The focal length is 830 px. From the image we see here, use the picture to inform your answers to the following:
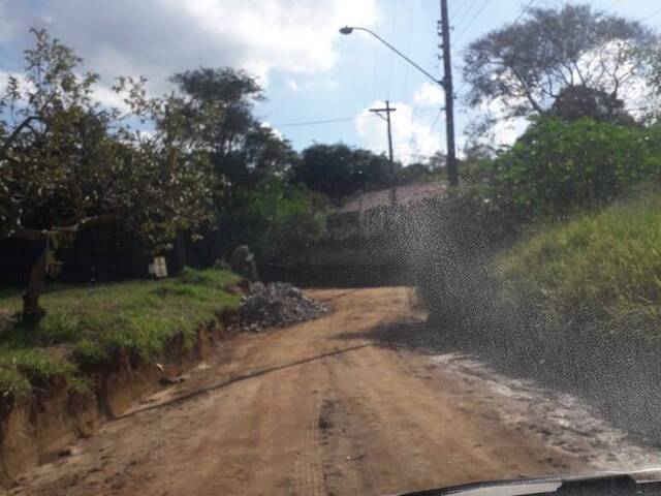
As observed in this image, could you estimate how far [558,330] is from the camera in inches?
423

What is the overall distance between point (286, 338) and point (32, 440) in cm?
908

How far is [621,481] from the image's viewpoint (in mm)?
3588

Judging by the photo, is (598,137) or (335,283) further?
(335,283)

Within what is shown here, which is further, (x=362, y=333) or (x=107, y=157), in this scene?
(x=362, y=333)

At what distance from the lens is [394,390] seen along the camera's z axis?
1006 centimetres

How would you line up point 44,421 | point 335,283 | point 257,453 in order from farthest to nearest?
point 335,283 → point 44,421 → point 257,453

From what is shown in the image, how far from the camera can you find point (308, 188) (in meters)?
48.9

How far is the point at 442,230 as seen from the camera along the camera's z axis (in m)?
18.6

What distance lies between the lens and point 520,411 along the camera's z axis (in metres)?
8.48

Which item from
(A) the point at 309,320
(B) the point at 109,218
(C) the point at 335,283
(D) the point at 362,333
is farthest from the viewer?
(C) the point at 335,283

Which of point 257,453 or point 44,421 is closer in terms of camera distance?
point 257,453

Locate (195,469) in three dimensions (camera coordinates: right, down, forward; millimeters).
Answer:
(-1139, 1873, 7012)

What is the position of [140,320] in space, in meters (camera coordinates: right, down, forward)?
(-2.98, 1.14, 13.02)

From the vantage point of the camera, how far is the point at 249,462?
23.1 ft

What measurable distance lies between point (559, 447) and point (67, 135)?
791 centimetres

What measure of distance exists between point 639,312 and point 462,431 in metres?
2.93

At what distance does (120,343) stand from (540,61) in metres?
28.9

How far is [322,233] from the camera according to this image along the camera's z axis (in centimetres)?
3453

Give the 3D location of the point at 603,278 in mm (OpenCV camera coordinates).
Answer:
(3532, 394, 10727)

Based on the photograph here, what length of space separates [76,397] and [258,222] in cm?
2537

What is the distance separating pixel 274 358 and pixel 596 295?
572 centimetres

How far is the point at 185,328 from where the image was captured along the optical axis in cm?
1432
